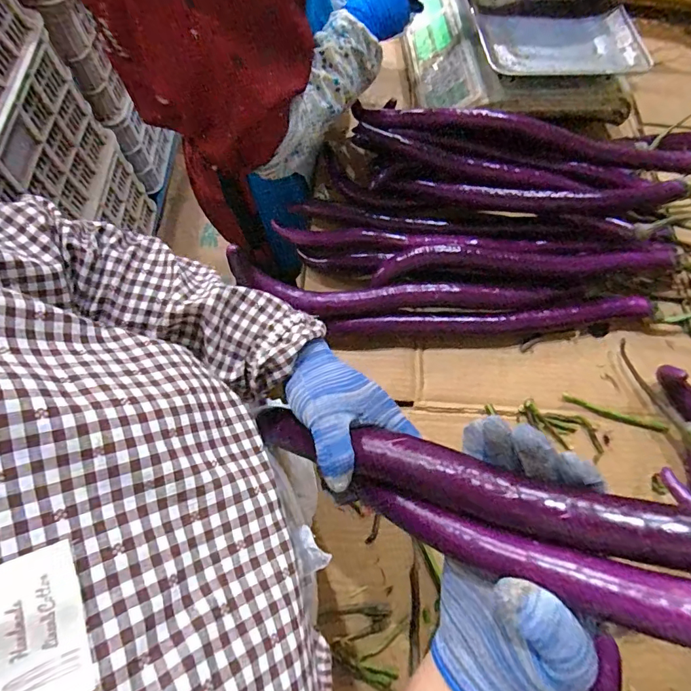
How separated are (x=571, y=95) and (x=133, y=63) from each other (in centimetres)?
59.6

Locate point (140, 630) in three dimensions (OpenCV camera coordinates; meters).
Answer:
(-0.083, 0.113, 0.194)

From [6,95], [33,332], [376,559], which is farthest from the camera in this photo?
[6,95]

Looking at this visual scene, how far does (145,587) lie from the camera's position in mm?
202

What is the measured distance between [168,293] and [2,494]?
0.178m

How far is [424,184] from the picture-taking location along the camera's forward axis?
22.43 inches

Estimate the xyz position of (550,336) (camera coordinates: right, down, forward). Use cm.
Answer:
(26.7, -1.8, 56.7)

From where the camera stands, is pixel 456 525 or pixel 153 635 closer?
pixel 153 635

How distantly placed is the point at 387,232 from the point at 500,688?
46.6 cm

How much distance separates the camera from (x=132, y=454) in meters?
0.214

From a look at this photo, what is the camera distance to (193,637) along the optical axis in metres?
0.202

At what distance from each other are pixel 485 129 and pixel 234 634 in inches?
23.32

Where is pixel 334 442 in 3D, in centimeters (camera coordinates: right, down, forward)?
(-0.7, 6.0, 29.9)

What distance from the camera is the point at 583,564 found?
239mm

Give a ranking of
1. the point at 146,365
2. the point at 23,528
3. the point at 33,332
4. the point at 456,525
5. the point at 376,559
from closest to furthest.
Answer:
the point at 23,528 < the point at 33,332 < the point at 146,365 < the point at 456,525 < the point at 376,559

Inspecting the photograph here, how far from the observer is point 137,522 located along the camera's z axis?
212 mm

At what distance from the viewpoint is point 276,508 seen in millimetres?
258

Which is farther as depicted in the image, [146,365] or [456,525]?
[456,525]

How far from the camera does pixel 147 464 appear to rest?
217 mm

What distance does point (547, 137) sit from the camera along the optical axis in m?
0.563

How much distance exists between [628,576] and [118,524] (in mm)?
242

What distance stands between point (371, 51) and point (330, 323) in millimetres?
349

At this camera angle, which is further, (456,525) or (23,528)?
(456,525)
